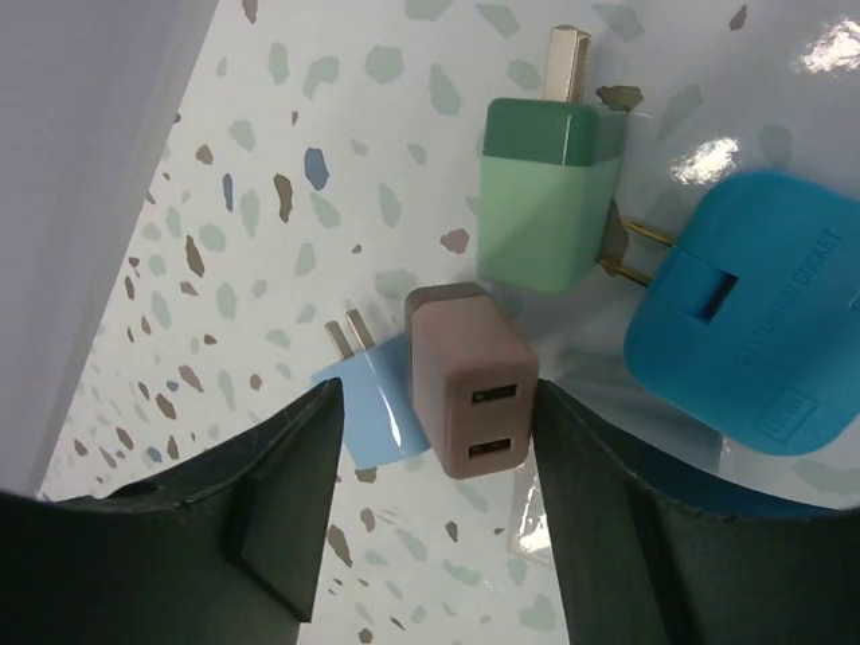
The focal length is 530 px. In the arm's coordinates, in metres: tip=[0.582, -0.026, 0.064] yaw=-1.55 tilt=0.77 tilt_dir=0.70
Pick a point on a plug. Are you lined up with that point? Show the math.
Plug: pixel (473, 372)
Where the gripper would land, going straight down: (435, 394)
Error right in the image ≈ 0.018 m
Error up in the image ≈ 0.015 m
Image right, in the arm's axes = (cos(yaw), sin(yaw)) = (cos(-1.55), sin(-1.55)) = (0.021, -1.000)
Image up, in the arm's axes = (-sin(yaw), cos(yaw)) = (1.000, 0.021)
Move = error right * image right + error up * image up = 0.018 * (0.021, -1.000) + 0.015 * (1.000, 0.021) = (0.015, -0.018) m
New position = tip + move = (0.582, -0.026) + (0.015, -0.018) = (0.597, -0.044) m
Distance to move = sqrt(0.015^2 + (-0.018)^2) = 0.023 m
Lined up (within 0.02 m)? 0.023 >= 0.02, so no
